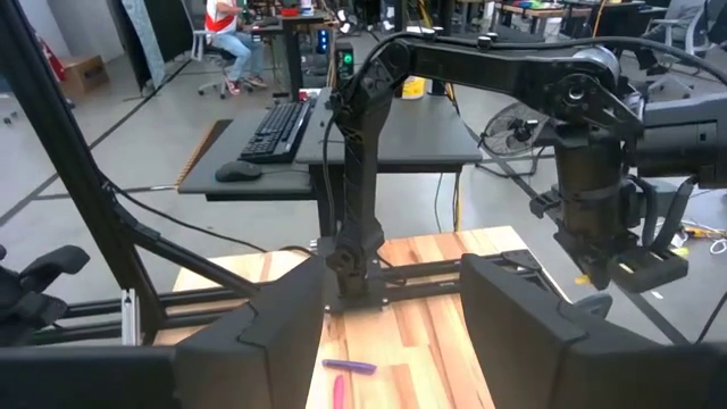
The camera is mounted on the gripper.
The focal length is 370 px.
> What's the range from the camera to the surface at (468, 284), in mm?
99 mm
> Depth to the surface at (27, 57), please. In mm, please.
408 mm
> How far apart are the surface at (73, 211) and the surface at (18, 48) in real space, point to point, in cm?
278.6 cm
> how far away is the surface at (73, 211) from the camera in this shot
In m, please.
2.610 m
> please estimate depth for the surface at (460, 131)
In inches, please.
40.3 in
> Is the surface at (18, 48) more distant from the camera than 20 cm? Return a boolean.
true
